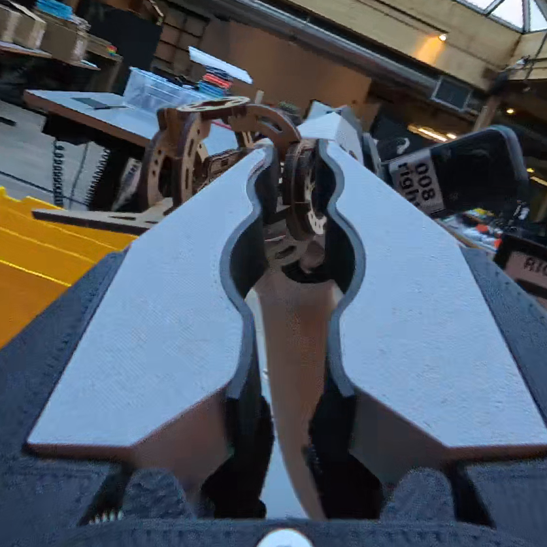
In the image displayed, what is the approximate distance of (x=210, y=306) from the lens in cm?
8.6

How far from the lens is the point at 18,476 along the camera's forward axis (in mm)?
68

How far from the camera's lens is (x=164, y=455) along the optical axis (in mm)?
71

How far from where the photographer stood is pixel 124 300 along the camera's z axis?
0.088 m

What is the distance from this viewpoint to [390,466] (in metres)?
0.074

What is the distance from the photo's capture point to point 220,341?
0.265ft

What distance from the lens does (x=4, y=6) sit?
427.5cm

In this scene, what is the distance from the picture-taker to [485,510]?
0.062 metres

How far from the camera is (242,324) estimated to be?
0.083m
